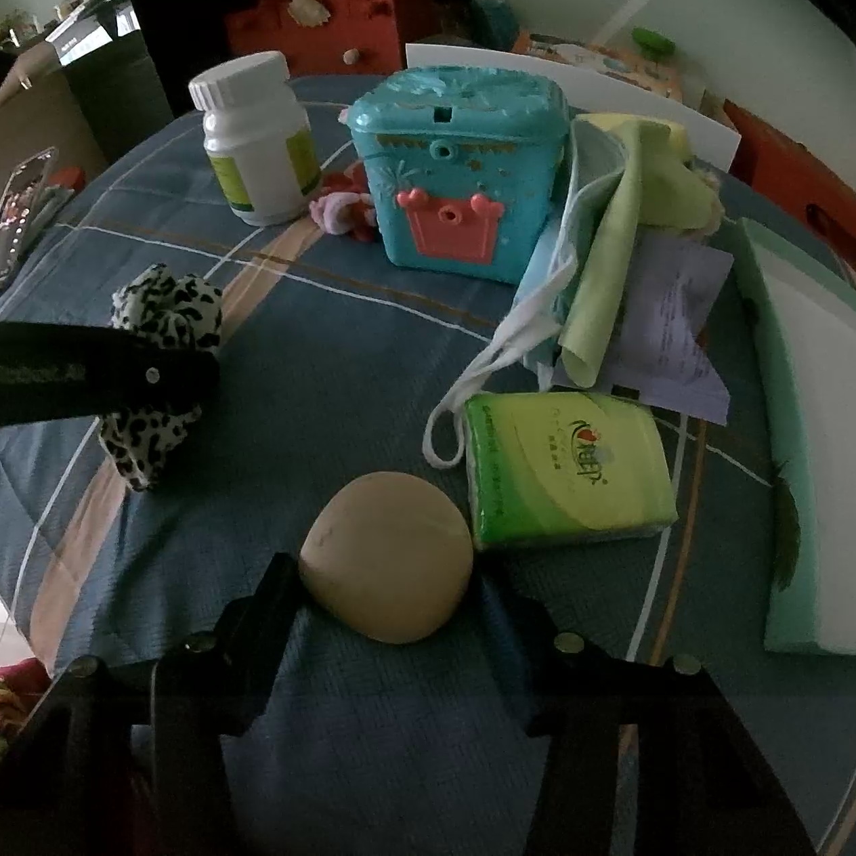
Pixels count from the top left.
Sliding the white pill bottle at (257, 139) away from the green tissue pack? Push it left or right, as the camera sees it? Left
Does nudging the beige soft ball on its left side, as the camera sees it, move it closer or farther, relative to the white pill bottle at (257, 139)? Farther
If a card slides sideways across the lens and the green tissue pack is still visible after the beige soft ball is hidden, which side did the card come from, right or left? Left
